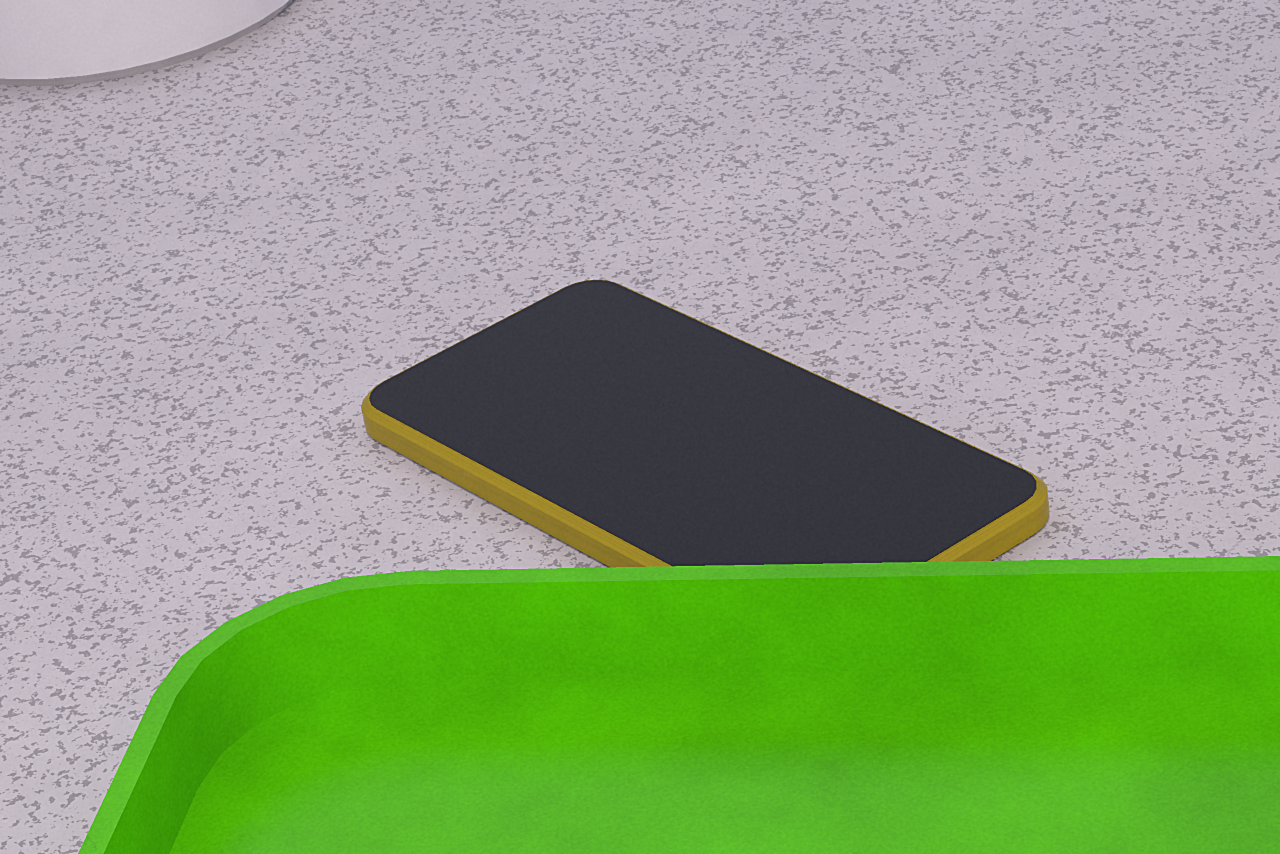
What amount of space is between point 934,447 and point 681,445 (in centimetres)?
5.2

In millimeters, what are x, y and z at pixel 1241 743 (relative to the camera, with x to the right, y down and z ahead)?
(106, 56, 662)

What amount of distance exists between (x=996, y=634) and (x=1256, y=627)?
1.85 inches

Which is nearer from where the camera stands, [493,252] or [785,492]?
[785,492]

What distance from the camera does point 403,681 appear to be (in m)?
0.714

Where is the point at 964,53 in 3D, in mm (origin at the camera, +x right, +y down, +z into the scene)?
(80, -92, 923)

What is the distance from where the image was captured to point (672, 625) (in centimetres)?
69.9

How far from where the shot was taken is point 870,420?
76.3 cm

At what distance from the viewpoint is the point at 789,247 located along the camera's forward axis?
0.848m

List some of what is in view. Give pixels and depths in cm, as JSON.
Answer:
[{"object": "phone", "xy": [692, 445], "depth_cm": 76.4}]

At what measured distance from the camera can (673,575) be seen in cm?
69.4

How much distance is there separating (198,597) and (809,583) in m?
0.137

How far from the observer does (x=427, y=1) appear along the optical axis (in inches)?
39.05

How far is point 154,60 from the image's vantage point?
0.972 meters

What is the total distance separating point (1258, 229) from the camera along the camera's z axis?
827 mm

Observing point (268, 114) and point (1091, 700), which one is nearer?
point (1091, 700)

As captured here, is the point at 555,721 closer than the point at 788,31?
Yes

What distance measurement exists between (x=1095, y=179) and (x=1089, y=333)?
2.76 inches
